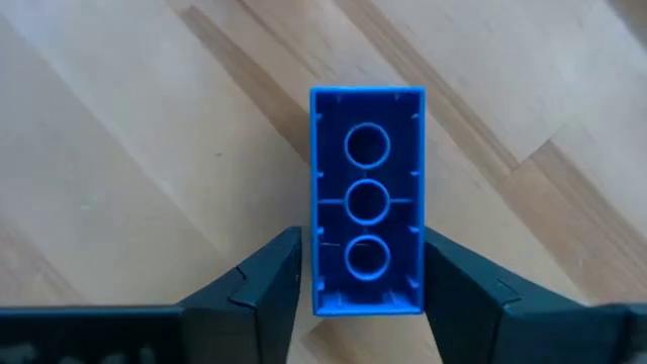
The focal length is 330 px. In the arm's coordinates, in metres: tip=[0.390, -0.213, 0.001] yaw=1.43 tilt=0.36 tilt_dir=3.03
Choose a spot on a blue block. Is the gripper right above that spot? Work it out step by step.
Blue block: pixel (367, 199)
Going straight down, the gripper lands at: (361, 238)
Offset right in the picture ≈ 0.001 m
Offset up in the picture ≈ 0.013 m
Picture right, in the arm's axes = (cos(yaw), sin(yaw)) = (cos(1.43), sin(1.43)) = (0.140, 0.990)
Picture up, in the arm's axes = (-sin(yaw), cos(yaw)) = (-0.990, 0.140)
Move = offset right · picture right + offset up · picture up = 0.001 · (0.140, 0.990) + 0.013 · (-0.990, 0.140) = (-0.013, 0.003) m
Target = tip + move = (0.390, -0.213) + (-0.013, 0.003) = (0.377, -0.210) m
Length of the move = √((-0.013)² + 0.003²) = 0.013 m
Lined up (within 0.02 m)? 0.013 < 0.02, so yes
